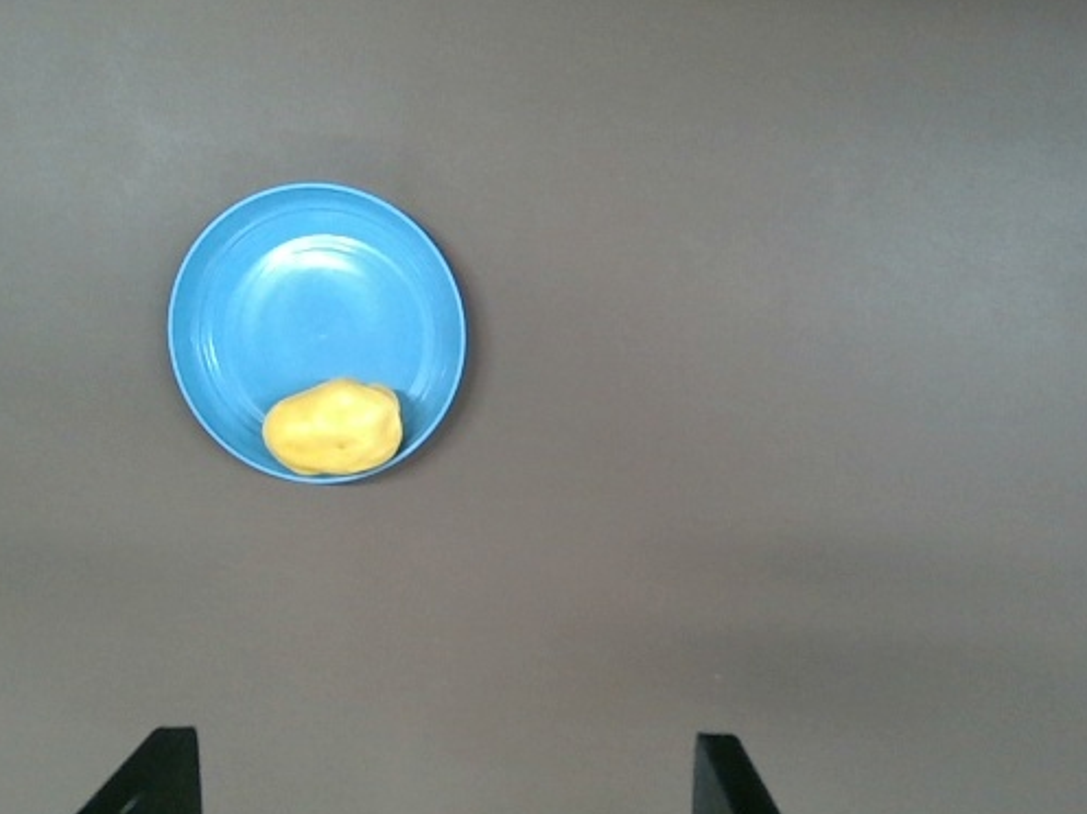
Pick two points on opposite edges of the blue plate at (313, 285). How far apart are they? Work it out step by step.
Physical size ≈ 19.9 cm
Edges: (169, 333), (464, 333)
Size in pixels = 464 - 169 = 295 px
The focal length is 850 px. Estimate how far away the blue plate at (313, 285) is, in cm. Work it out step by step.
Depth = focal length * physical size / size in pixels = 850 * 19.9 / 295 = 57.3 cm
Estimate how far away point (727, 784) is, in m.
0.128
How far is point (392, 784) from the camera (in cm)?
63.3
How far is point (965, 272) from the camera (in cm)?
57.9
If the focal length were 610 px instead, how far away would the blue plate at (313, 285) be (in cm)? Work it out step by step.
Depth = focal length * physical size / size in pixels = 610 * 19.9 / 295 = 41.1 cm
